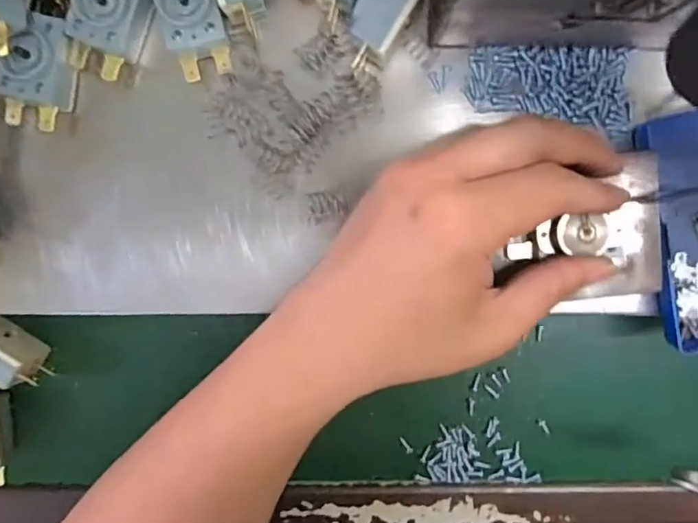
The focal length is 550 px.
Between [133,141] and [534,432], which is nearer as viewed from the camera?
[133,141]

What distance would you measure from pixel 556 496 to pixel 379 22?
0.27 metres

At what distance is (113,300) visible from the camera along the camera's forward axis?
27.2cm

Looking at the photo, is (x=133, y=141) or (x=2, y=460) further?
(x=2, y=460)

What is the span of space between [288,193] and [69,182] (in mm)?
105

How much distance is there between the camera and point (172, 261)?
26.7 cm

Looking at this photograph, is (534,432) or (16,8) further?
(534,432)

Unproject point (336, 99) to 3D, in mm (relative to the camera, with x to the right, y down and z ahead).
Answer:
(-5, -75, 254)

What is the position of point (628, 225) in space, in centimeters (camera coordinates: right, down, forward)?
(12.5, -1.6, 23.7)

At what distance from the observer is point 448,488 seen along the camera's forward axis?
30.5cm

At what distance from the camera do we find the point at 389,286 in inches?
8.08

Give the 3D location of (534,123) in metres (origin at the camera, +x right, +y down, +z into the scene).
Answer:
(0.070, -0.052, 0.204)

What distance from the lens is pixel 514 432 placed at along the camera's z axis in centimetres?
30.0

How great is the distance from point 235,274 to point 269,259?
0.02 meters

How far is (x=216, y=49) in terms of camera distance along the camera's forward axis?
248 millimetres

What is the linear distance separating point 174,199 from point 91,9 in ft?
0.28

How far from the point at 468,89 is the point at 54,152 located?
0.20m

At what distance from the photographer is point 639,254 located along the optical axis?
23.9 cm

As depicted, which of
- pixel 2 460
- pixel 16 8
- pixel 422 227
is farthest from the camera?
pixel 2 460

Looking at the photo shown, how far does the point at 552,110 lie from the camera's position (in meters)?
0.26

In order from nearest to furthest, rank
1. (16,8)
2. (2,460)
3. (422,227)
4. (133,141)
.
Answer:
(422,227), (16,8), (133,141), (2,460)

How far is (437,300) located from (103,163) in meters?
0.17

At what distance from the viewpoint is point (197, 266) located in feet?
0.88
